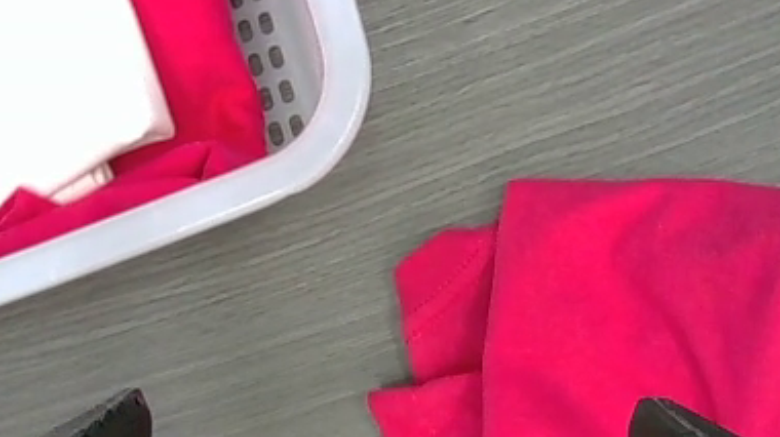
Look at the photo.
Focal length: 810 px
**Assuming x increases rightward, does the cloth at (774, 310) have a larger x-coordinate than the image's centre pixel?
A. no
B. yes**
B. yes

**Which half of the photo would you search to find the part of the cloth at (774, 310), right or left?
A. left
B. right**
B. right

